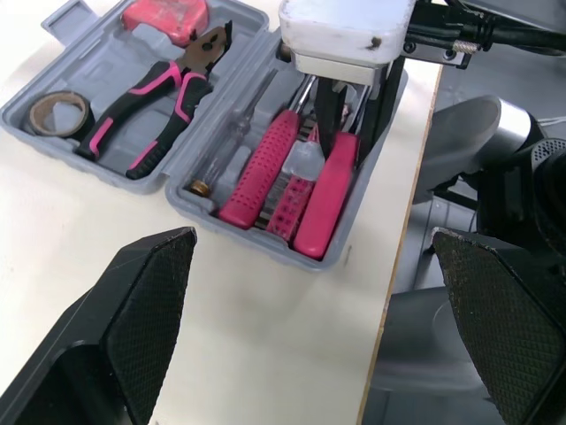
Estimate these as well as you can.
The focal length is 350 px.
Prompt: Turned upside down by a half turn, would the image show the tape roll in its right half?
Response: yes

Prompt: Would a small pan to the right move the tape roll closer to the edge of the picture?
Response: yes

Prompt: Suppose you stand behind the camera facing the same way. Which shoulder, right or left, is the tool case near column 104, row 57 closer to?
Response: left

